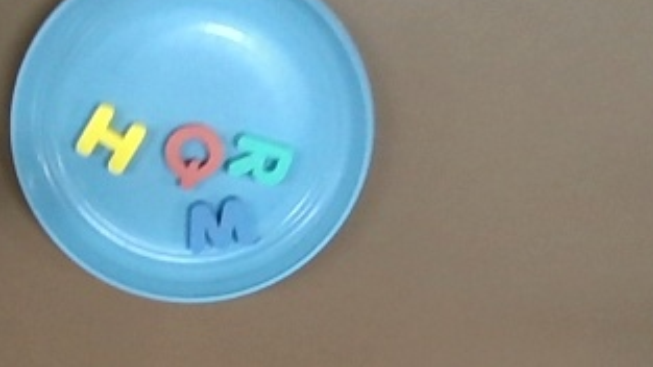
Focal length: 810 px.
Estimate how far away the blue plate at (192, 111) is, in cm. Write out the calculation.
Real size ~ 19.5 cm
Edge pixels: (13, 126), (372, 126)
Size in pixels = 372 - 13 = 359 px
Distance = focal length * real size / size in pixels = 810 * 19.5 / 359 = 44.0 cm
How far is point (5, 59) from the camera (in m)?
0.43
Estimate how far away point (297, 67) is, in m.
0.45
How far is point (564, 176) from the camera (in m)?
0.51
